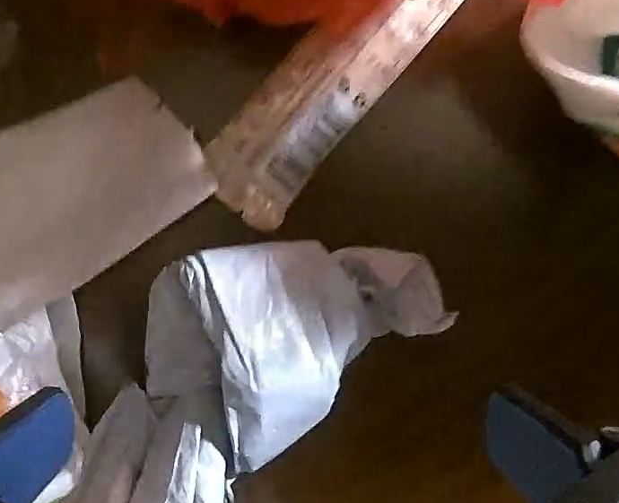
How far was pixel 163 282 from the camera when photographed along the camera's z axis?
6.52 inches

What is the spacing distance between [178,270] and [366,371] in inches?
2.29

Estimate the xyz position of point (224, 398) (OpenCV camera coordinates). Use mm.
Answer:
(-20, 35, 157)

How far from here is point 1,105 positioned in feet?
0.530

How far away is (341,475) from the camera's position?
0.606 feet

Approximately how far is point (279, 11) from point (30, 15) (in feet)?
0.220

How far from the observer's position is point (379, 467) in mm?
185

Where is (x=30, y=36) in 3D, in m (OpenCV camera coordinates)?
(-0.073, -0.056, 0.159)

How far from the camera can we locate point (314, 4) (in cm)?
14.3

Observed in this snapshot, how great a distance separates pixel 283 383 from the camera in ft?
0.521

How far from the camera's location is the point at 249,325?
157 mm

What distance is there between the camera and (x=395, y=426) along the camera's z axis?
18.4 centimetres

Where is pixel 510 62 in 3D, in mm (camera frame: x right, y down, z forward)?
(55, -51, 174)

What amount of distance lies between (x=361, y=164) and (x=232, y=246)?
40 millimetres

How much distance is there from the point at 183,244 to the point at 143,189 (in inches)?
0.68

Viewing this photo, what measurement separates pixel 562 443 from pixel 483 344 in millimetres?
82

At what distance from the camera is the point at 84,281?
6.41 inches
